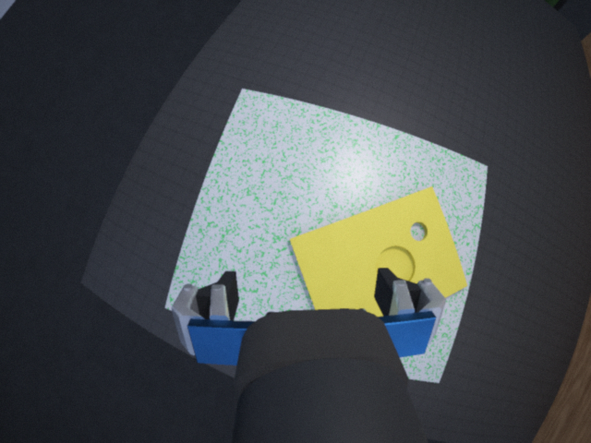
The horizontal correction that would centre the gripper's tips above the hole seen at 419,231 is 6.1 in.
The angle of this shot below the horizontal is 81 deg.
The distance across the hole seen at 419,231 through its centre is 1.0 in.
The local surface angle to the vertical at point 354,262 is 90 deg.
